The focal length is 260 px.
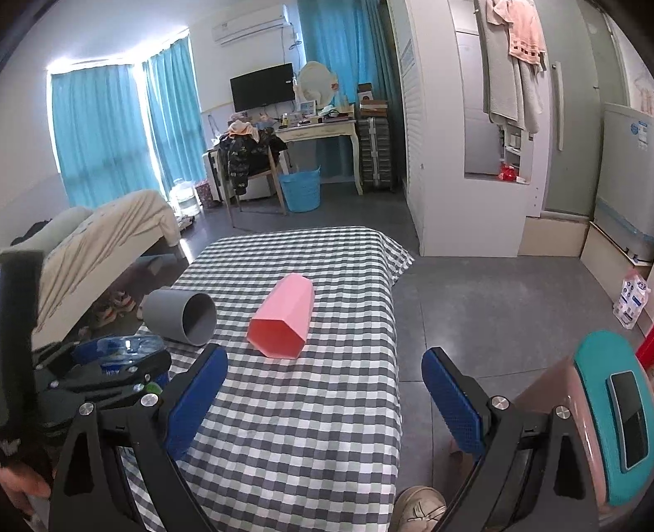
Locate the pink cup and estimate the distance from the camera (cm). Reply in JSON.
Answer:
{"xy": [281, 316], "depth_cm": 24.7}

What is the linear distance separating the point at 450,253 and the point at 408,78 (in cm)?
108.2

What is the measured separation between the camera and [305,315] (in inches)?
10.85

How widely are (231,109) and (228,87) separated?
283mm

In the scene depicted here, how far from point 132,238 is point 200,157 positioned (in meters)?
2.14

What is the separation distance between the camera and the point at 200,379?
8.1 cm

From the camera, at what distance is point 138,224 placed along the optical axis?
4.133 ft

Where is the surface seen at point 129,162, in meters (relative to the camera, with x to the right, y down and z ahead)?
(-2.580, -1.392, 2.403)

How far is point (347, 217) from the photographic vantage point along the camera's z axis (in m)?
1.87

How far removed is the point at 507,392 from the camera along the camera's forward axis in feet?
2.00

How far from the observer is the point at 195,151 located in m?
2.84

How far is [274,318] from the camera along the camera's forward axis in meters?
0.25

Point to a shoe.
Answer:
[416,508]

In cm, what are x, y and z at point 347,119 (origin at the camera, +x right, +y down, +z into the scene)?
(18.3, -128.1, 198.0)

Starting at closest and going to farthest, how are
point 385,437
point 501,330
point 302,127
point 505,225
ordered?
point 385,437 < point 501,330 < point 505,225 < point 302,127

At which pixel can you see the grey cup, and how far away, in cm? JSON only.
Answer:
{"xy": [180, 314], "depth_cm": 26.7}

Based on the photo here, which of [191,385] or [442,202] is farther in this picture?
[442,202]

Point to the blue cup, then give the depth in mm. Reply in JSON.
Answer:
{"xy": [126, 345], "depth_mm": 146}

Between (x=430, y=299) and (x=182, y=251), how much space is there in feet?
5.50

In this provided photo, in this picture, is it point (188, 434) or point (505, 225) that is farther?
point (505, 225)

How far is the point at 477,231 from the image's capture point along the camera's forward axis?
1.16 m
